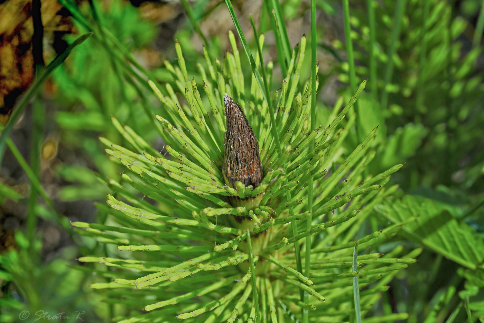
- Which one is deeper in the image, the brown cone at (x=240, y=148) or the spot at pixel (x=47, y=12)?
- I think the spot at pixel (x=47, y=12).
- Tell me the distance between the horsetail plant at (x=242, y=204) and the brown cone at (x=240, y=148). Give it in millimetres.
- 25 mm or so.
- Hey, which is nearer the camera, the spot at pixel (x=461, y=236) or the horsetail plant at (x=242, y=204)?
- The horsetail plant at (x=242, y=204) is closer to the camera.
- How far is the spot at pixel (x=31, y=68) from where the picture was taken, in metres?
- 0.253 m.
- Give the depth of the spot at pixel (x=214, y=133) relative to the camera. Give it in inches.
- I'd estimate 9.4 in.
